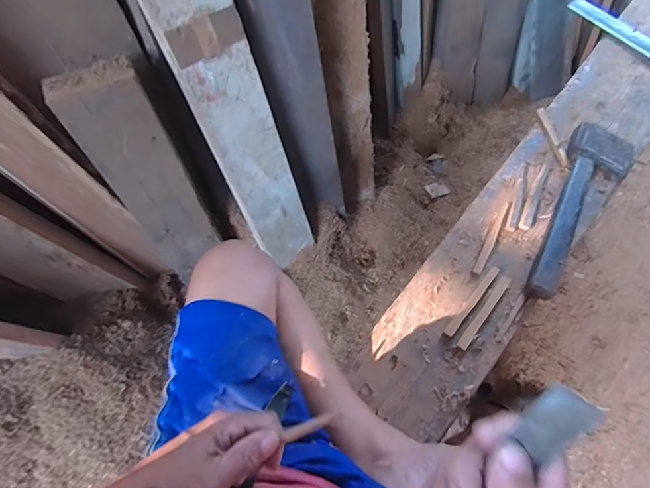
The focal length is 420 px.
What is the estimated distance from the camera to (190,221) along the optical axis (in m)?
0.888

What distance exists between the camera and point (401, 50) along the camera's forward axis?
110.8 cm

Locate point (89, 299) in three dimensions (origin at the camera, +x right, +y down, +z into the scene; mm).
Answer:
(-502, 119, 954)

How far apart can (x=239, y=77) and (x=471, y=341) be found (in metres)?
0.586

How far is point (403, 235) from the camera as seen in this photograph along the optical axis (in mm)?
1146

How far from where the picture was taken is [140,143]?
0.724m

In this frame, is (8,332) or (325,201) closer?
(8,332)

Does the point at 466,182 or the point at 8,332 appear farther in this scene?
the point at 466,182

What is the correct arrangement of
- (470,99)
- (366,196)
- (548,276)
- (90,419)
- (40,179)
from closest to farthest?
(548,276) → (40,179) → (90,419) → (366,196) → (470,99)

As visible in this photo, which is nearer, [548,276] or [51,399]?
[548,276]

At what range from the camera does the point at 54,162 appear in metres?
0.768

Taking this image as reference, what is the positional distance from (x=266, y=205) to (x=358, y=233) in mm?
363

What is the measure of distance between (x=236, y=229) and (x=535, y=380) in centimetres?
91.9

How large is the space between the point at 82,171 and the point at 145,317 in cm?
35.6

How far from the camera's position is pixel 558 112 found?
748 mm

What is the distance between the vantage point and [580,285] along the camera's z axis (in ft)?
3.980

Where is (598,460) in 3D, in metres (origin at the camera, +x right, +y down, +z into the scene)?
(0.733, 0.579, 1.053)

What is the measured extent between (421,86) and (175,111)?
72.0 cm

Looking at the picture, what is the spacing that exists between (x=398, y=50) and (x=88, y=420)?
1111mm

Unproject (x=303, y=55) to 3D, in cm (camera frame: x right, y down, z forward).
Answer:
(-3.7, -35.1, 78.5)

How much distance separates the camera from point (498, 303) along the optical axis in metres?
0.637

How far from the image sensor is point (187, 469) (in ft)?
1.194

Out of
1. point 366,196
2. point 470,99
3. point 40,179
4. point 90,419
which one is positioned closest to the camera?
point 40,179
